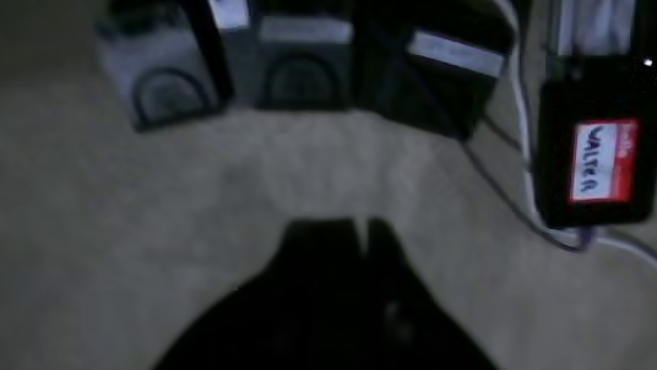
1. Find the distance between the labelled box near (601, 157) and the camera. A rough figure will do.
Approximately 23 inches.
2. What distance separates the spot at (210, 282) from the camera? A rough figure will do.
Approximately 30 inches.
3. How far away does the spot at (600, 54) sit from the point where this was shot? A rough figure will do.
Approximately 22 inches.
